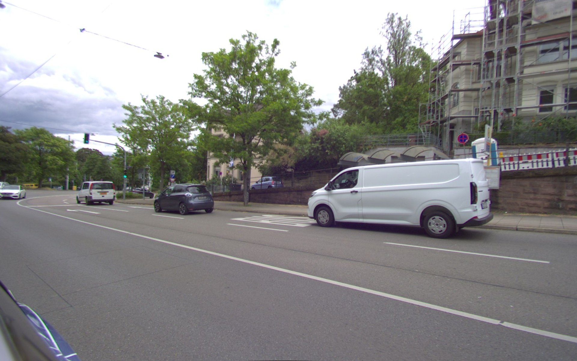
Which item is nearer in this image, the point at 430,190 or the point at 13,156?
the point at 430,190

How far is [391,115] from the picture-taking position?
3447 centimetres

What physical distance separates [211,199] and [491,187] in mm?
11720

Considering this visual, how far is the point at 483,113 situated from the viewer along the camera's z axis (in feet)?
74.5

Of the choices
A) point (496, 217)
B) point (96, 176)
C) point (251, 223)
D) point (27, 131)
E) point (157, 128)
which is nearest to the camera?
point (496, 217)

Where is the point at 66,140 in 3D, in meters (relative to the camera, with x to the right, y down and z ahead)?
(-44.81, -7.73, 61.89)

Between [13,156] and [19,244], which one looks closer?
[19,244]

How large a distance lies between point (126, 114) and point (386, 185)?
23.3m

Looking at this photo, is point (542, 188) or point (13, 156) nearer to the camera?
point (542, 188)

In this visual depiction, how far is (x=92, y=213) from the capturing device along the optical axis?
17.0 metres

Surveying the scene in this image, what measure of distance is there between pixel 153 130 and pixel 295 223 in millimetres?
21907

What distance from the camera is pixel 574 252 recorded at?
568 cm

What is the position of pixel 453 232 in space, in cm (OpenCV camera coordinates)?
(414, 126, 735)

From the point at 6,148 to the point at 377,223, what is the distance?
66403 millimetres

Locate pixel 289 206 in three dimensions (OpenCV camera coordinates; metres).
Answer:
(0.33, 1.57, 17.66)

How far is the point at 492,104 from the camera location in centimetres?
2305

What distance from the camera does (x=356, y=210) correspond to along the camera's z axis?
9057 millimetres

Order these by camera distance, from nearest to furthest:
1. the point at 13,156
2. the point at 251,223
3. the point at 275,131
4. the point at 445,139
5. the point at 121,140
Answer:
the point at 251,223 < the point at 275,131 < the point at 445,139 < the point at 121,140 < the point at 13,156

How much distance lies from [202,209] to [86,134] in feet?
69.0

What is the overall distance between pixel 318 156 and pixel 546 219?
19246mm

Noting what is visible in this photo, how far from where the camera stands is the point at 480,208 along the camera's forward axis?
693 centimetres

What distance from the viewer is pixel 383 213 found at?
8.48m

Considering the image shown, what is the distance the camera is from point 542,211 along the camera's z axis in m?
11.2
